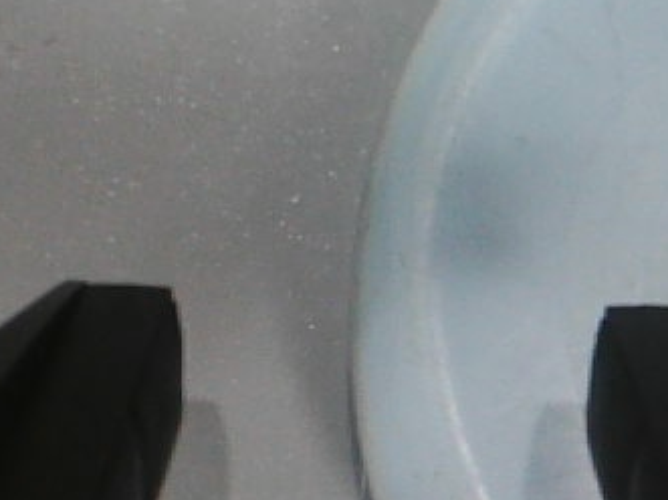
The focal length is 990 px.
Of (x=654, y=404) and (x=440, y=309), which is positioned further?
(x=440, y=309)

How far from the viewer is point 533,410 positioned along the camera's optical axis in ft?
0.54

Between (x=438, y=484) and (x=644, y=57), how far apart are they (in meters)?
0.08

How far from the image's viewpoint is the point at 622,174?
0.16m

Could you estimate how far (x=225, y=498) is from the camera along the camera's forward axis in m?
0.17

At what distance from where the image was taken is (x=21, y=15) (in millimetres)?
158

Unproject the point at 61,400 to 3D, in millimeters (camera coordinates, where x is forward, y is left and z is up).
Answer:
(94, 24, -13)

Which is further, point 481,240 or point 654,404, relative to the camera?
point 481,240

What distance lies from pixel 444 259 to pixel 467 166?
0.02m

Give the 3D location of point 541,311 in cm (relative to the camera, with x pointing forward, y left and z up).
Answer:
(16.2, -3.4, -1.0)

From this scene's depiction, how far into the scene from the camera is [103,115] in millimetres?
159

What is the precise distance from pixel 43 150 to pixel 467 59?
2.71 inches

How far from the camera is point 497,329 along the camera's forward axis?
6.41 inches

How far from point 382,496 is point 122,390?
0.07 metres

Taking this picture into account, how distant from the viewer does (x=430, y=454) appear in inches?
6.32

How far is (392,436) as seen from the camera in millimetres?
158

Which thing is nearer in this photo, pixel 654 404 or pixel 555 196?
pixel 654 404

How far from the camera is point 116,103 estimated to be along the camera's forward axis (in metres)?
0.16

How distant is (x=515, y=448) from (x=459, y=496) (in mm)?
12

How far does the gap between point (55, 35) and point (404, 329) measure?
7.3 cm

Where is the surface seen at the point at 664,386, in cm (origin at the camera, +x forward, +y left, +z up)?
(9.6, -3.2, -1.3)
